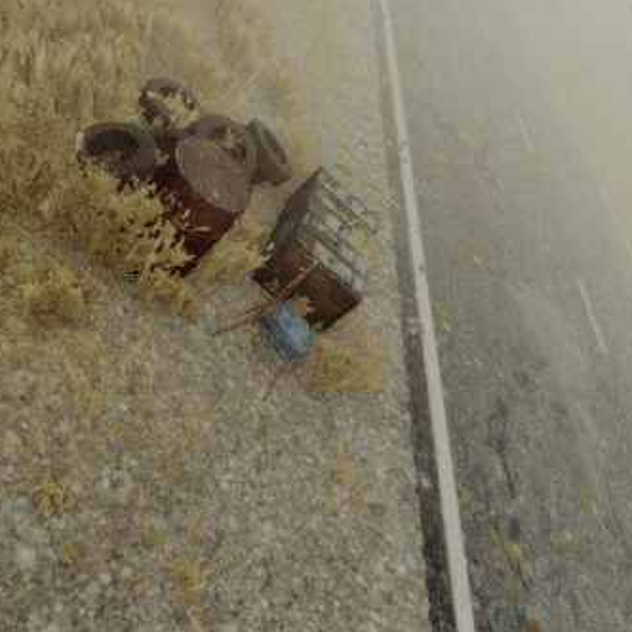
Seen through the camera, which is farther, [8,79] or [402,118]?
[402,118]

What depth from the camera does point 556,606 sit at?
16.4 ft

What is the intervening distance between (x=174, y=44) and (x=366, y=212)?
2387mm

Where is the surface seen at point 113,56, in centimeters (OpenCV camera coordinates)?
(-169, -213, 504)

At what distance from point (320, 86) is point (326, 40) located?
4.27 feet

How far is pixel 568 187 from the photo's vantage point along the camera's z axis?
12.9 m

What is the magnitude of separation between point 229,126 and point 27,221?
193 centimetres

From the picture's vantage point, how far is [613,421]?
780 cm

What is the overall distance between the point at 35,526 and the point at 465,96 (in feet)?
35.3

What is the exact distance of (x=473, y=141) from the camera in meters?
10.4

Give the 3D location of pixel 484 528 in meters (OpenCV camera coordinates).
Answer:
(1.33, 1.73, 4.99)

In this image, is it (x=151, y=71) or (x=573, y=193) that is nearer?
(x=151, y=71)

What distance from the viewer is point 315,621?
3.61 metres

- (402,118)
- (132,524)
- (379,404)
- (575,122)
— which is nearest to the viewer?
(132,524)

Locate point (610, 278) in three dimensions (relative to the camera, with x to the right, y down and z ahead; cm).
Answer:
(501, -59, 1131)

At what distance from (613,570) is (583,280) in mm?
5323

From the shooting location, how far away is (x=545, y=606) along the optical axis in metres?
4.91

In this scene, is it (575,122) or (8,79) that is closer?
(8,79)

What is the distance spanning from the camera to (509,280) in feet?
26.6

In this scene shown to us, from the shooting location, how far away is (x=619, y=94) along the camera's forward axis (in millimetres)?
26565

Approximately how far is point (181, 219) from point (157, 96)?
75.1 inches

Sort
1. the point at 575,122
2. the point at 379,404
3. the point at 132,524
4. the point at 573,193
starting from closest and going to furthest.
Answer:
the point at 132,524
the point at 379,404
the point at 573,193
the point at 575,122

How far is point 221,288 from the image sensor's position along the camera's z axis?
469 cm
